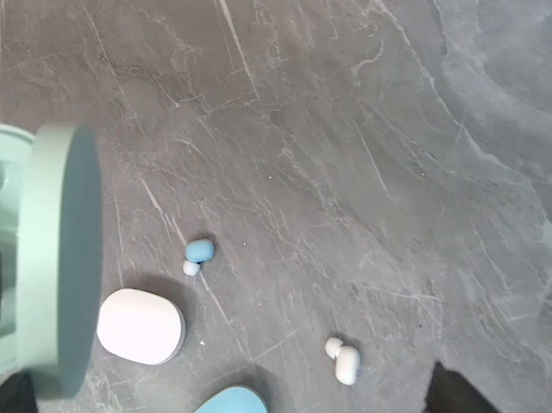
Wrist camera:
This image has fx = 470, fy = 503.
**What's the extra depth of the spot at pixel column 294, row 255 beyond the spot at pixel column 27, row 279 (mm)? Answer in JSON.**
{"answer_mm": 253}

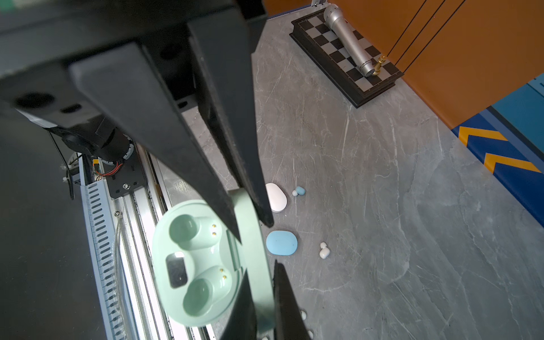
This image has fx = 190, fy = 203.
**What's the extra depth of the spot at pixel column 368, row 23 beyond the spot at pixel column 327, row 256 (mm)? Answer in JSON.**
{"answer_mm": 244}

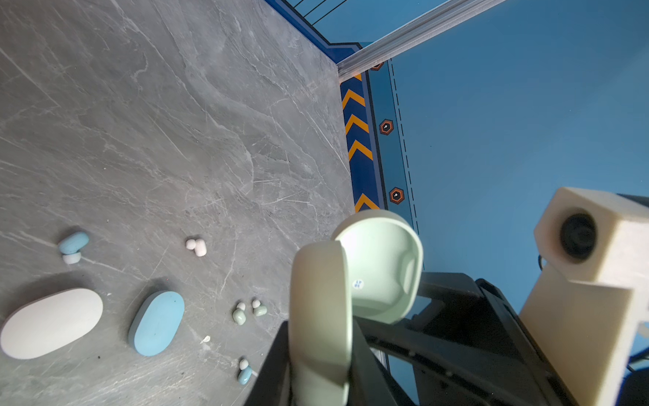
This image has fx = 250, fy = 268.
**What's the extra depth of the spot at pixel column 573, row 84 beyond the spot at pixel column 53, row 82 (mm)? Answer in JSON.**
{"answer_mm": 293}

